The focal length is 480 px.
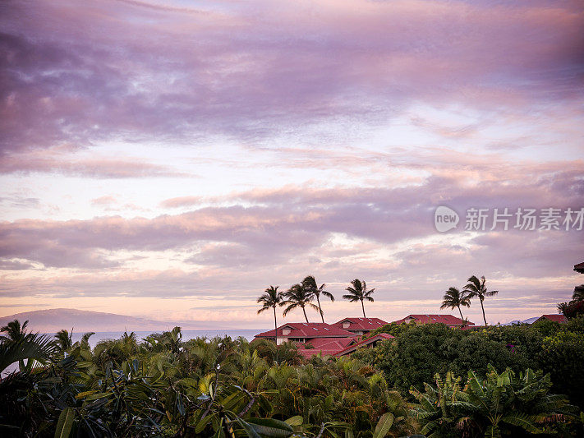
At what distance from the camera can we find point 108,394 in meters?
3.01

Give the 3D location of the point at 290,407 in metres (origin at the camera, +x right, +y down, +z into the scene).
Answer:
(-0.02, 1.80, 4.64)

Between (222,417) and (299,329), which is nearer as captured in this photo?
(222,417)

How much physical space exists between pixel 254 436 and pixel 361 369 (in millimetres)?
4688

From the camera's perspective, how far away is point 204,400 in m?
2.95

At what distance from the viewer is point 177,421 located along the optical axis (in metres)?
3.08

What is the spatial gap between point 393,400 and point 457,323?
235 feet

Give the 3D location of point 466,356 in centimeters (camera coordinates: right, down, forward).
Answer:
(810, 637, 2250)

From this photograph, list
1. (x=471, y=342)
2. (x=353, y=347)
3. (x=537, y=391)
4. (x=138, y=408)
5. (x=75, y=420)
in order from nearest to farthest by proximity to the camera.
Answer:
(x=75, y=420)
(x=138, y=408)
(x=537, y=391)
(x=471, y=342)
(x=353, y=347)

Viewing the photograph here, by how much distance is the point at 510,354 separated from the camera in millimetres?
22418

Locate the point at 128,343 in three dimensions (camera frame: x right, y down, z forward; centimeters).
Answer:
(-636, 487, 1879)

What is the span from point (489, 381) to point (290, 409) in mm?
11077

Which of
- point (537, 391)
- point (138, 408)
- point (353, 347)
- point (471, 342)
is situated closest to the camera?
point (138, 408)

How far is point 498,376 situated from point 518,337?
11.4 metres

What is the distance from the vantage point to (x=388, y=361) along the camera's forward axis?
24.6m

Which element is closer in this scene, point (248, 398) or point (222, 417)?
point (222, 417)

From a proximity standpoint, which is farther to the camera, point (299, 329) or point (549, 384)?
point (299, 329)

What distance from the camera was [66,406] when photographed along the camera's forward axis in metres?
2.81

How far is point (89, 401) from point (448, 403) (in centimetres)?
1221

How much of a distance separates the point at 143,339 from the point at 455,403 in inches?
487

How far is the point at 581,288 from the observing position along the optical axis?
5387 cm

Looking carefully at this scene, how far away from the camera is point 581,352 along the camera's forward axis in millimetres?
21203

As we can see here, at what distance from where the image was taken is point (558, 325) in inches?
1133
